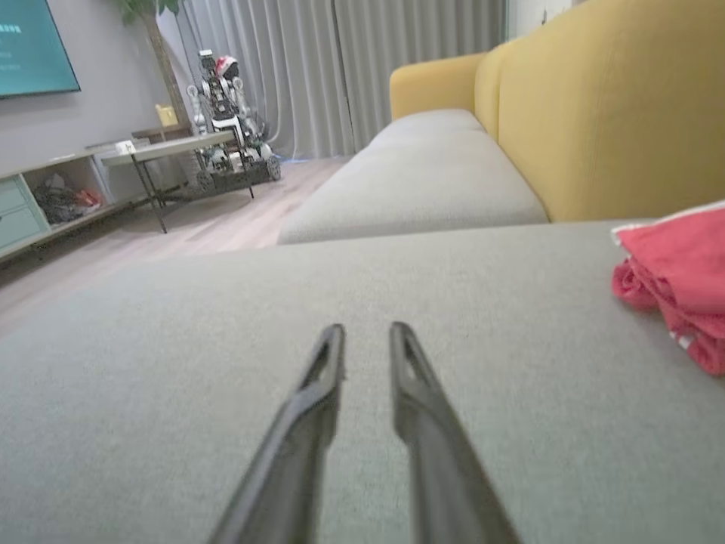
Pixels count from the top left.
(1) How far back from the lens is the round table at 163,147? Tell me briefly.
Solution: The z-distance from the camera to the round table at 163,147 is 2.09 m.
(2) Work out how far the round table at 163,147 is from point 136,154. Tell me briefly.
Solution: From the round table at 163,147 to point 136,154 it is 0.15 m.
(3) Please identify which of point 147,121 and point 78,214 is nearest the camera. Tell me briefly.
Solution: In the depth comparison of point 147,121 and point 78,214, the closer one is point 78,214.
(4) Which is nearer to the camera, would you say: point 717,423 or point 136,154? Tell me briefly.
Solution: Looking at point 717,423 and point 136,154, what sits nearer the lens is point 717,423.
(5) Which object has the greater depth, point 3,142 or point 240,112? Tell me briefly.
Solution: Measured from the camera, the farther of point 3,142 and point 240,112 is point 240,112.
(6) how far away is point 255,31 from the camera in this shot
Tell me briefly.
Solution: Point 255,31 has a depth from the camera of 3.50 m.
